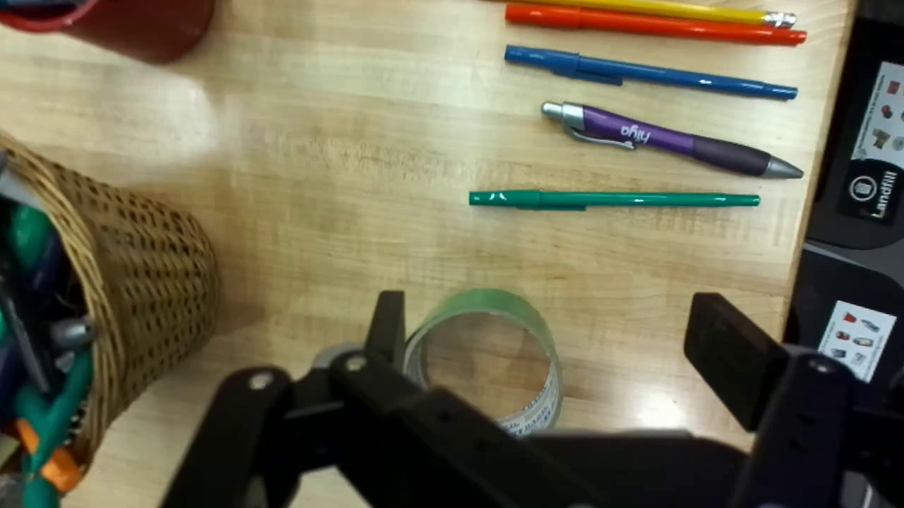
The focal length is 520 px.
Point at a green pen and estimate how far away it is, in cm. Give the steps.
Pixel: (614, 201)
Opposite edges: (469, 200), (760, 200)
Size in the image = 760 - 469 = 291 px
Actual size: about 15.4 cm
Depth = focal length * actual size / size in the image = 520 * 15.4 / 291 = 27.5 cm
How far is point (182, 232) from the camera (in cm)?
29.0
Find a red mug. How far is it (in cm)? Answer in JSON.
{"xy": [152, 29], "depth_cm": 26.8}
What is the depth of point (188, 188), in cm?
32.0
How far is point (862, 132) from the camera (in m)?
0.685
